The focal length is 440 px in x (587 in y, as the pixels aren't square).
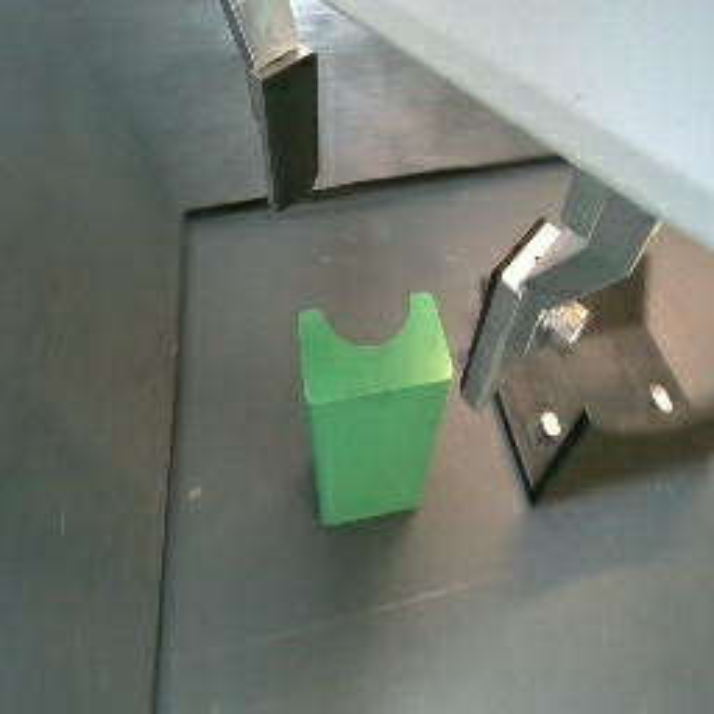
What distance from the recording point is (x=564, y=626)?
224 millimetres

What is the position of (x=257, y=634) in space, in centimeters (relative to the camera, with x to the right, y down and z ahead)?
(-4.6, 10.5, 22.2)

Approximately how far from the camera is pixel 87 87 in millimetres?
317

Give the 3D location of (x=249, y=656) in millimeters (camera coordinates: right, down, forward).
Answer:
(-50, 112, 218)

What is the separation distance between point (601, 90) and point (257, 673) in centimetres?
22.6

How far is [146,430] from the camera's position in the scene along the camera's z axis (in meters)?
0.25

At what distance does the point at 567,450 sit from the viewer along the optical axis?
21.1 cm

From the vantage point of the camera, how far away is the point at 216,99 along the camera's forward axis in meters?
0.34

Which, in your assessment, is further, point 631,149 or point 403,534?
point 403,534

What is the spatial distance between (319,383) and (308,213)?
219 mm

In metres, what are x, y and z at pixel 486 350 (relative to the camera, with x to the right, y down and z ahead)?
(0.038, -0.002, 0.121)

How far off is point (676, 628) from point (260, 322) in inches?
10.94

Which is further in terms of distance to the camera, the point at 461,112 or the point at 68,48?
the point at 461,112

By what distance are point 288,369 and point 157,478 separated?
0.10m

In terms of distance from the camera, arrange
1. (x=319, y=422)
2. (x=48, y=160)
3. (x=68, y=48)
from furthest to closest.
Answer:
(x=68, y=48), (x=48, y=160), (x=319, y=422)

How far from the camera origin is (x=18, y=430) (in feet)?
0.66

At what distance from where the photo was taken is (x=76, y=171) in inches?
11.03

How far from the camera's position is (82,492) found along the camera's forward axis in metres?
0.21

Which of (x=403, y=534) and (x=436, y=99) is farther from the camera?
(x=436, y=99)

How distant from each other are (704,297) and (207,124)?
394 millimetres

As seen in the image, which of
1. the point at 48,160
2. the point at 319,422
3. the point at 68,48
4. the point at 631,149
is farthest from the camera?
the point at 68,48

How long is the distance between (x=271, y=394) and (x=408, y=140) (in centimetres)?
20.2

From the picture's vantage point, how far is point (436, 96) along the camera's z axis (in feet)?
1.20
